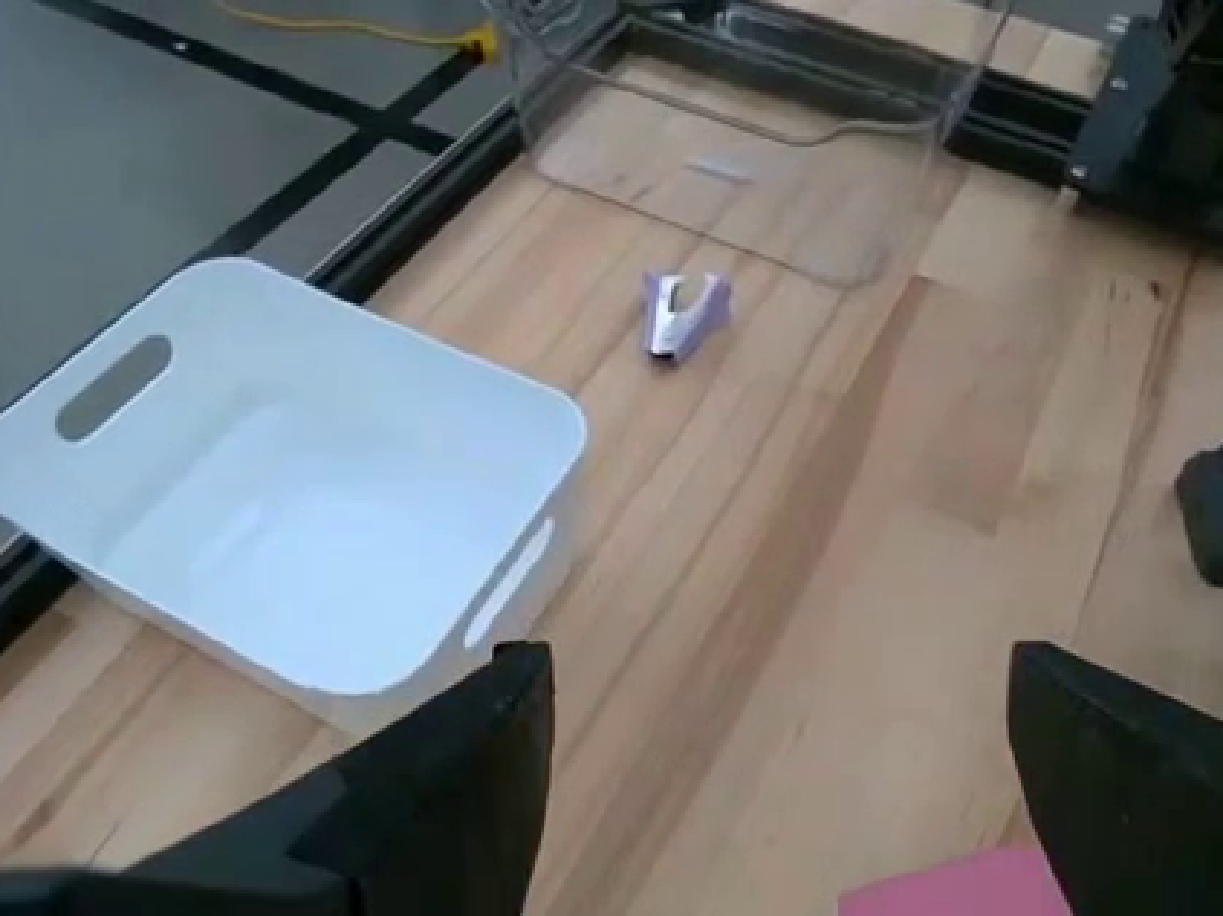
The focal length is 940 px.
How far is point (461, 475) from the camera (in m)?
0.417
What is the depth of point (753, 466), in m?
0.444
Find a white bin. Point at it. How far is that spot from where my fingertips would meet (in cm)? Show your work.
Where the fingertips would meet: at (791, 692), depth ≈ 11.0 cm
White bin: at (293, 507), depth ≈ 41.5 cm
Ahead = object depth - fingertip depth = 41.5 - 11.0 = 30.5 cm
Right of the fingertips ≈ -19.3 cm
Down from the fingertips ≈ -2.9 cm
Total distance = √(ahead² + right² + down²) = √(30.5² + (-19.3)² + (-2.9)²) = 36.2 cm
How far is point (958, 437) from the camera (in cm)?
46.0
